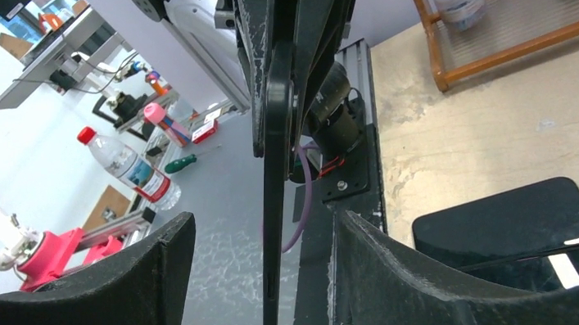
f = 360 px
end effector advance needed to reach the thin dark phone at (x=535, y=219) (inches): 3.4
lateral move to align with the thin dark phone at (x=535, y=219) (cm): 23.6 to the right
